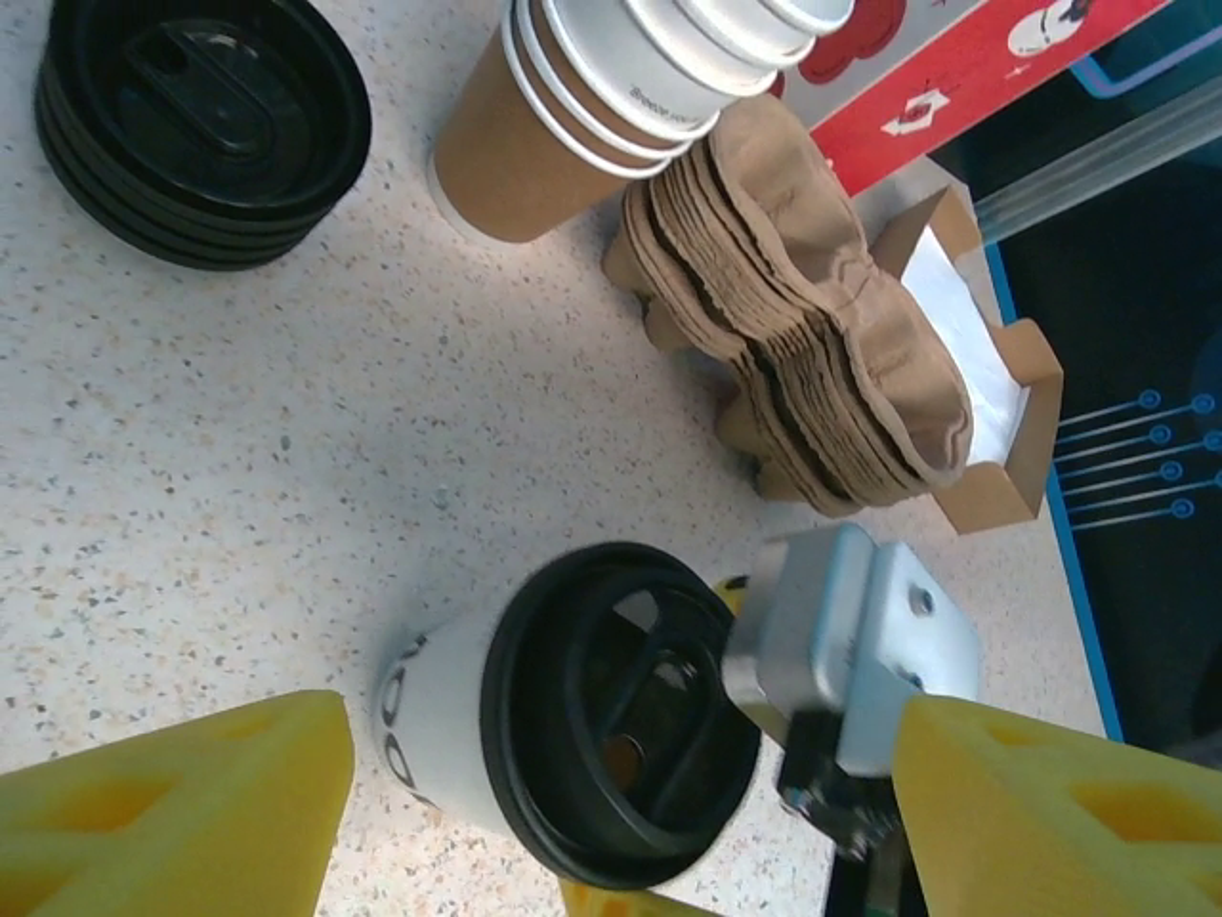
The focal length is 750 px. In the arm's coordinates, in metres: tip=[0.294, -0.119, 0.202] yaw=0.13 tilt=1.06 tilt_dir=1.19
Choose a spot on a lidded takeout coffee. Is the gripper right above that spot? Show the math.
Lidded takeout coffee: at (573, 736)
Spot straight below the gripper: (222, 746)
Error right in the picture ~ 0.042 m
Error up in the picture ~ 0.003 m
Picture right, in the arm's axes = (cos(yaw), sin(yaw)) = (cos(0.13), sin(0.13)) = (0.992, 0.130)
Picture up, in the arm's axes = (-sin(yaw), cos(yaw)) = (-0.130, 0.992)
Move = error right * picture right + error up * picture up = 0.042 * (0.992, 0.130) + 0.003 * (-0.130, 0.992) = (0.041, 0.008) m
New position = tip + move = (0.294, -0.119) + (0.041, 0.008) = (0.335, -0.111) m
Distance to move = sqrt(0.041**2 + 0.008**2) = 0.042 m
Lined up (within 0.02 m)? 0.042 >= 0.02, so no
